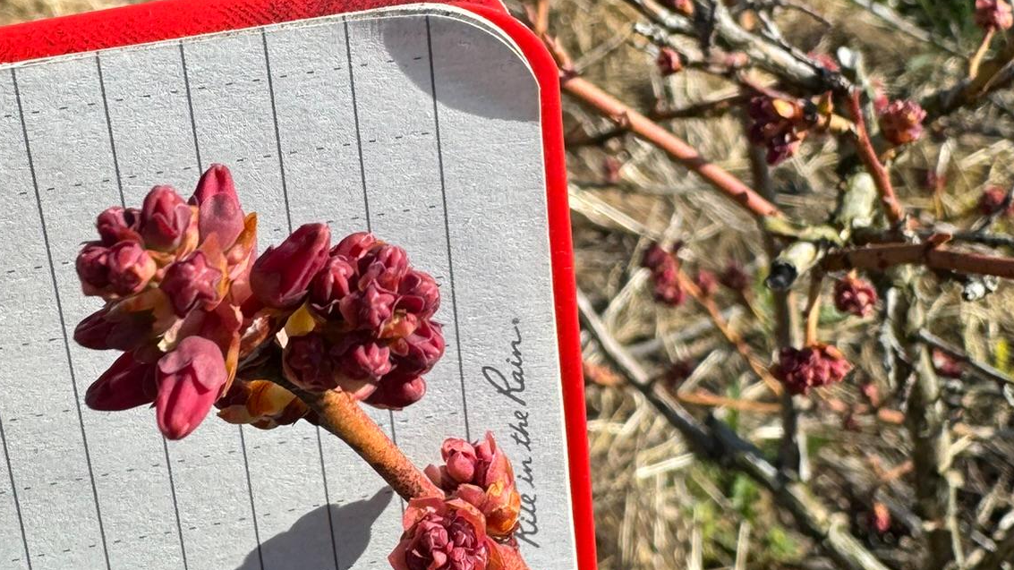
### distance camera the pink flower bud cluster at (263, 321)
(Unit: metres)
That's 0.17 metres.

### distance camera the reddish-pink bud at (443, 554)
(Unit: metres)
That's 0.18 metres.

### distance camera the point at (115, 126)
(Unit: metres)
That's 0.21 metres.

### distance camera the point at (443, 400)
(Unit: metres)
That's 0.22 metres.

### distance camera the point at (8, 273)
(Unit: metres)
That's 0.21 metres.

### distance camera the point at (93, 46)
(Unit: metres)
That's 0.20 metres.

